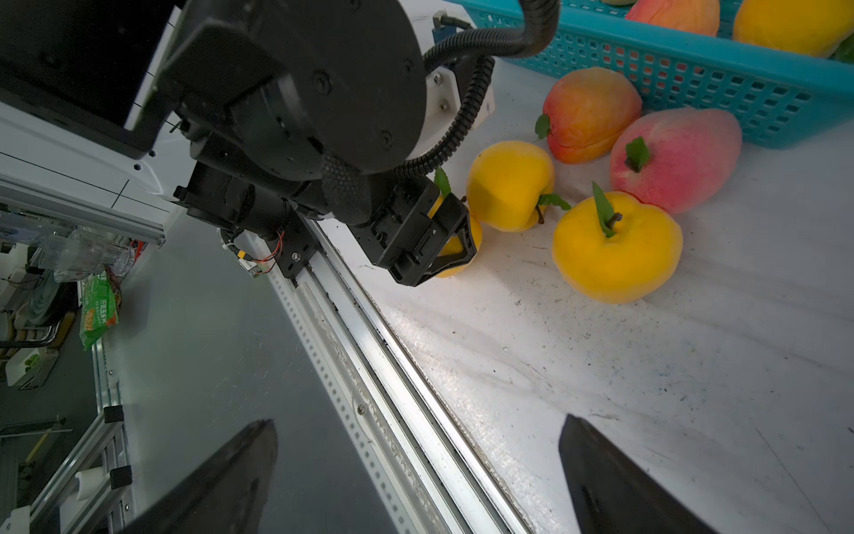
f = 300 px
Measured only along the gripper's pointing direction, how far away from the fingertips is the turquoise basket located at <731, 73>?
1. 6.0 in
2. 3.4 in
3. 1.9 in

1

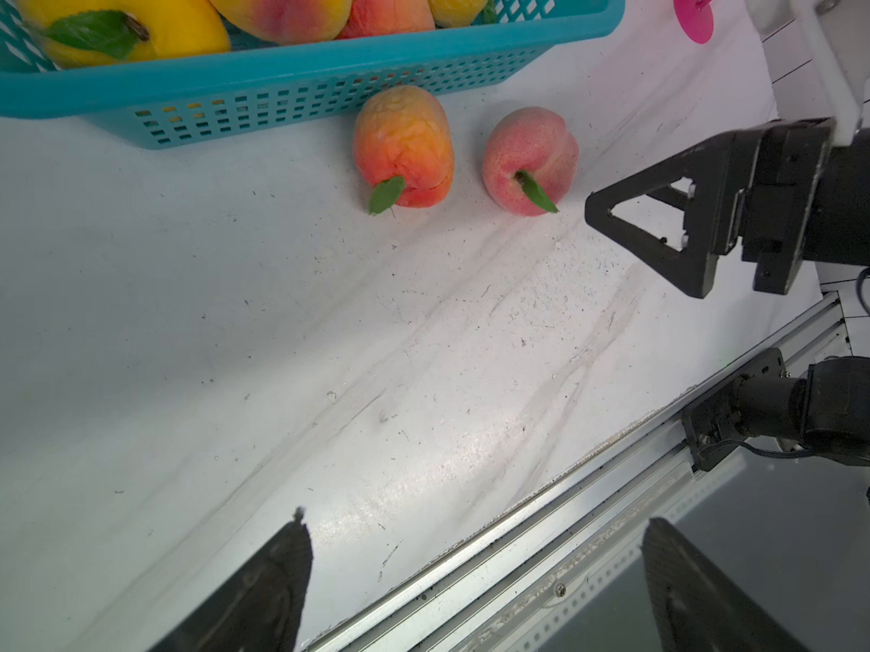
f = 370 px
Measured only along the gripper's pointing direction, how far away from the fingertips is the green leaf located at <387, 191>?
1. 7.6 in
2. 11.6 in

1

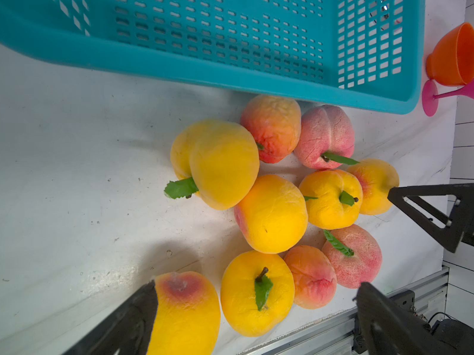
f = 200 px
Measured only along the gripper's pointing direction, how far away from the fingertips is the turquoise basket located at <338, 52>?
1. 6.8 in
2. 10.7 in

2

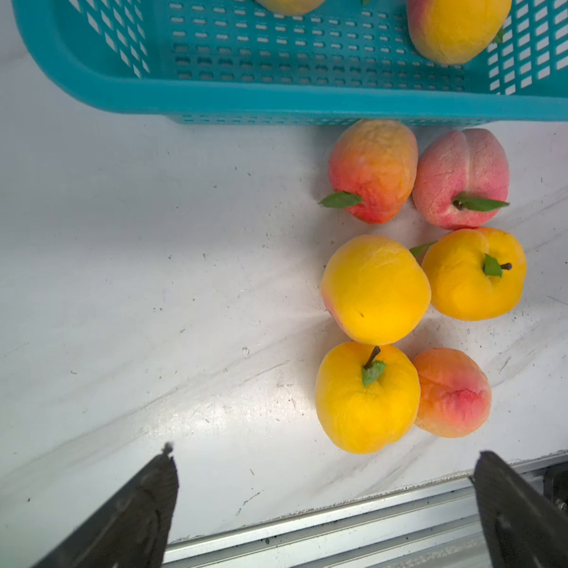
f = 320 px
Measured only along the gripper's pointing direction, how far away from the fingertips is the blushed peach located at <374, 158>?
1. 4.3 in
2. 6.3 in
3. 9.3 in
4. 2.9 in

2

